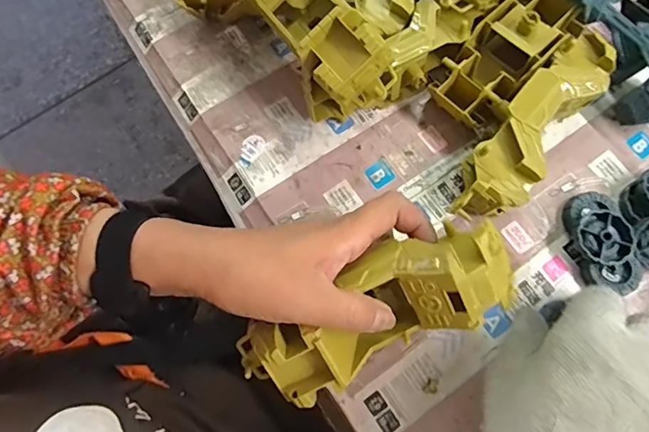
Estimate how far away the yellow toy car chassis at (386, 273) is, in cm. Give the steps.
Edge pixels: (245, 373), (506, 246)
Physical span ≈ 17.8 cm
Apparent span = √((506 - 245)² + (373 - 246)²) = 290 px
Focal length ≈ 470 px
Depth = focal length · physical span / apparent span = 470 · 17.8 / 290 = 28.8 cm
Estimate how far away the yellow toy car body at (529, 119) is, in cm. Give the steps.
Edge pixels: (600, 34), (469, 216)
Physical span ≈ 17.4 cm
Apparent span = √((600 - 469)² + (216 - 34)²) = 224 px
Depth = focal length · physical span / apparent span = 470 · 17.4 / 224 = 36.5 cm
